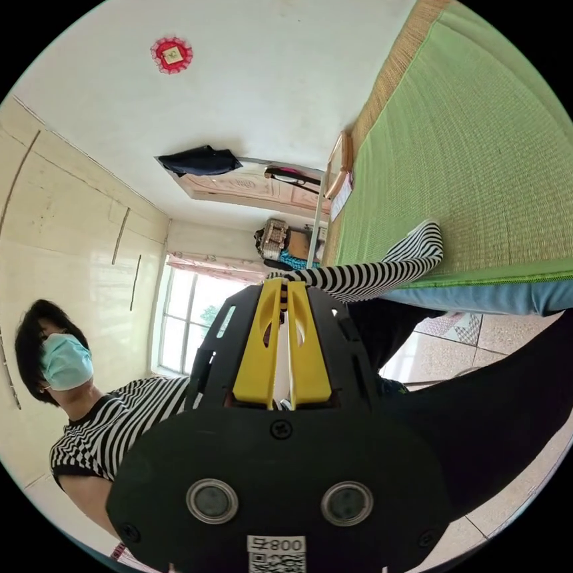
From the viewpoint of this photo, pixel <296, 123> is 107 centimeters away.
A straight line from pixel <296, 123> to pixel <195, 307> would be 393 centimeters long.
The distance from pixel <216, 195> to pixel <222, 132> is 149 centimeters.
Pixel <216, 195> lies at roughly 260 centimeters from the camera.
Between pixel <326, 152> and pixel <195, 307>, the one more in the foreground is pixel <326, 152>.
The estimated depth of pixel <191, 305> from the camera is 390 centimeters.
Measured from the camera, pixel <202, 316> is 392 centimeters away.
